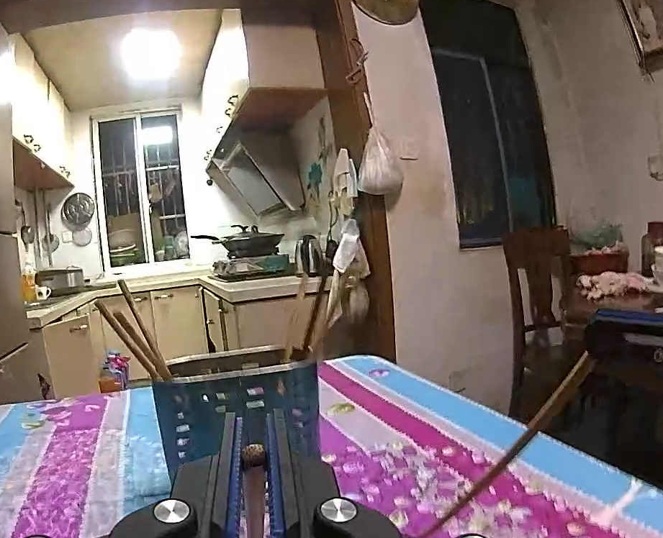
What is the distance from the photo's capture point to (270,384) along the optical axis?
0.356 metres

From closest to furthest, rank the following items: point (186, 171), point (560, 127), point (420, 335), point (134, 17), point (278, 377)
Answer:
point (278, 377)
point (420, 335)
point (134, 17)
point (560, 127)
point (186, 171)

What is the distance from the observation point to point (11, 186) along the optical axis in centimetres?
110.2

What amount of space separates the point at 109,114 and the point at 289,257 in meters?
2.206

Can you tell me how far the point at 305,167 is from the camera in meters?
2.392

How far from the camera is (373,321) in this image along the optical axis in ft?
5.868

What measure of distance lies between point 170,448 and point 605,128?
248.2cm

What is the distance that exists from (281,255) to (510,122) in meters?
1.439

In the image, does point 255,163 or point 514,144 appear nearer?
point 514,144

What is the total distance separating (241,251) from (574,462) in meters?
2.235

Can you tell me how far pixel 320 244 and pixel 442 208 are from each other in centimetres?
68.5

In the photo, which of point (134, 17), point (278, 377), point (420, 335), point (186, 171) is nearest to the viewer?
point (278, 377)

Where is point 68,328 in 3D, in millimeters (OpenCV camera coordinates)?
(-1151, 249, 1693)

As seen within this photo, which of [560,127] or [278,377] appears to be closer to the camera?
[278,377]

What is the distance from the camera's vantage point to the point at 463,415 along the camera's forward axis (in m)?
0.553

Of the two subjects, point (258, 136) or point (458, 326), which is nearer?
point (458, 326)

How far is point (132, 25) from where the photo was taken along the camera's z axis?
82.07 inches

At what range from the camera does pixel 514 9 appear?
216.4 cm

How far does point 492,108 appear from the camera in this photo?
2045 millimetres

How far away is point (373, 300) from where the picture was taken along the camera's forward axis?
1.765 meters

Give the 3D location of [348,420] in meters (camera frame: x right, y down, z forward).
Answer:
(0.026, 0.201, 0.571)

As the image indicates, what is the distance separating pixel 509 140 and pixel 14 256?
221.3 cm

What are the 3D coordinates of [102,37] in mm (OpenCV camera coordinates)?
(-1270, -1417, 2115)
